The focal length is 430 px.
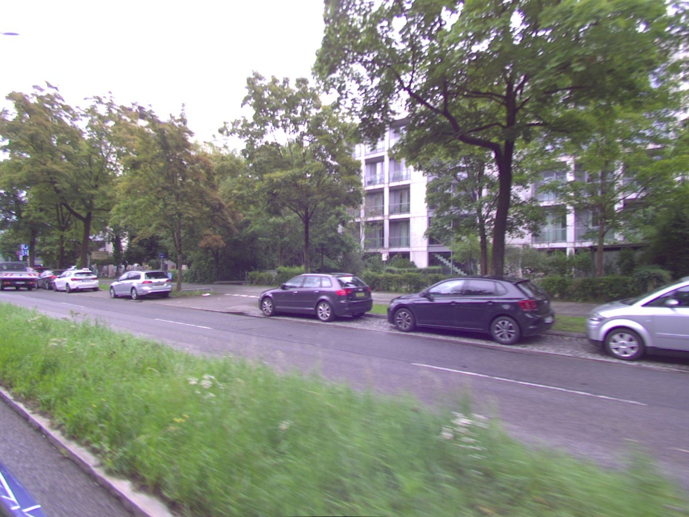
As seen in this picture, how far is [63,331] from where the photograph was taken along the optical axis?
7.20 metres

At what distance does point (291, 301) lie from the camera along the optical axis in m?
13.5

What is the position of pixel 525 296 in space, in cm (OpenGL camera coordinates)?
(382, -78, -917)

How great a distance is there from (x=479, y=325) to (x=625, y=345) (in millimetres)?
2722

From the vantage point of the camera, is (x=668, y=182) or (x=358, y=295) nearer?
(x=358, y=295)

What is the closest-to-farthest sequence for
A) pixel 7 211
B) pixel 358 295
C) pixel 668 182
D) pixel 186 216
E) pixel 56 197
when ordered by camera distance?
pixel 358 295, pixel 668 182, pixel 186 216, pixel 56 197, pixel 7 211

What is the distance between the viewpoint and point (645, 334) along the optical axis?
762cm

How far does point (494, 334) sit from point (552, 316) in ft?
4.39

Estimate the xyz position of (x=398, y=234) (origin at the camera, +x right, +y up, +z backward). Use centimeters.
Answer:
(524, 225, -4198)

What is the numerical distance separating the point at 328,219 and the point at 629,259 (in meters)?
20.0

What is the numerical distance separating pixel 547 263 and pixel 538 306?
1960 centimetres

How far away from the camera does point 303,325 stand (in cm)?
1193

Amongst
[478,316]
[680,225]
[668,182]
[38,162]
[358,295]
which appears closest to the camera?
[478,316]

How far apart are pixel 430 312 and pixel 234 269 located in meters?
29.2

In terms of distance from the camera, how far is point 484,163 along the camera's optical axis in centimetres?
2110

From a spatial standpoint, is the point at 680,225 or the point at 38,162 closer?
the point at 680,225

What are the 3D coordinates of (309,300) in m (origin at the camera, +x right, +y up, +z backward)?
(-1.06, -1.22, -12.97)

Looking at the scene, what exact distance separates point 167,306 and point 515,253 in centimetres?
2070

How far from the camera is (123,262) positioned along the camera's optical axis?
56385mm

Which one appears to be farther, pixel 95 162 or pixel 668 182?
pixel 95 162

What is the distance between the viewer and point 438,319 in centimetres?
1025

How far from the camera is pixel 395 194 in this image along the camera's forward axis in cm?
4217

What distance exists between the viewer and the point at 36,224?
4184cm
